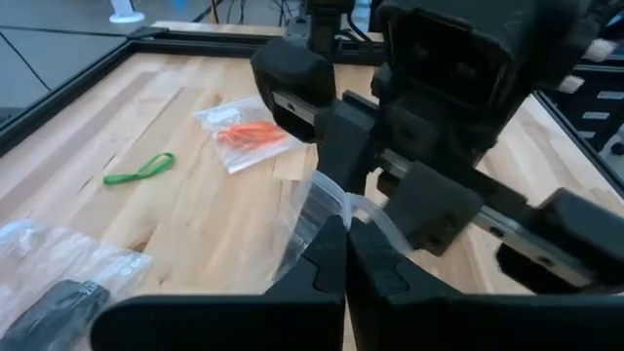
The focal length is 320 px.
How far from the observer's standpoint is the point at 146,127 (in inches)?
16.96

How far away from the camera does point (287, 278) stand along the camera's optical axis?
0.211 feet

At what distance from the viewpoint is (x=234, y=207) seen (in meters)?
0.328

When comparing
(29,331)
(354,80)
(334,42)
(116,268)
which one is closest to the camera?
(29,331)

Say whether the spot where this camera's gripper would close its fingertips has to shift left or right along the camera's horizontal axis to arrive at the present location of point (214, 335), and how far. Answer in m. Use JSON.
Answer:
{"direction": "left", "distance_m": 0.021}

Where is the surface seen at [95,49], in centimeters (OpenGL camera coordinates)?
(-179.0, 105.5, -254.5)

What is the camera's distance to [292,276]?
6.5cm

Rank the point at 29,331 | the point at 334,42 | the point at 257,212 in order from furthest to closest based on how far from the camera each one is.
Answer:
the point at 334,42, the point at 257,212, the point at 29,331

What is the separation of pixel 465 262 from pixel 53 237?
0.382 metres

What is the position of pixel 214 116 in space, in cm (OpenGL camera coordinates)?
(-14.4, 8.9, -45.0)

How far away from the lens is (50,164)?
0.370 m

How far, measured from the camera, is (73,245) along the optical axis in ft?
0.935

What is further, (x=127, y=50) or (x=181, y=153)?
(x=127, y=50)

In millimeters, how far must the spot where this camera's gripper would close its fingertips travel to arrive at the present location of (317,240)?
27

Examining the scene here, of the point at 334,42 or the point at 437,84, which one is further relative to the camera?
the point at 334,42

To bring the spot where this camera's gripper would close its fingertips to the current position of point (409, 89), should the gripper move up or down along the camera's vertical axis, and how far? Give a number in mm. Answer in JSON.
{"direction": "up", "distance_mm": 60}

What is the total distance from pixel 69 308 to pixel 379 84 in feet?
0.867

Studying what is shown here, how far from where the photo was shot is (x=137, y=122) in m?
0.440

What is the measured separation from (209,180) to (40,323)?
0.605 feet

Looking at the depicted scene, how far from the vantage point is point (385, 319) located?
2.33 inches

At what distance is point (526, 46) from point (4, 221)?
435mm

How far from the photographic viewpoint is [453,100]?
13.5 cm

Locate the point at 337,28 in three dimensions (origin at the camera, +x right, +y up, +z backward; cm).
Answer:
(4.2, 27.4, -57.4)

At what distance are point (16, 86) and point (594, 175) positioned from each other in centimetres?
290.9

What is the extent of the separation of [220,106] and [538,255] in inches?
17.20

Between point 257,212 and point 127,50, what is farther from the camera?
point 127,50

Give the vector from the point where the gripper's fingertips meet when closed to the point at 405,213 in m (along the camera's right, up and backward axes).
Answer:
(0.028, 0.005, -0.023)
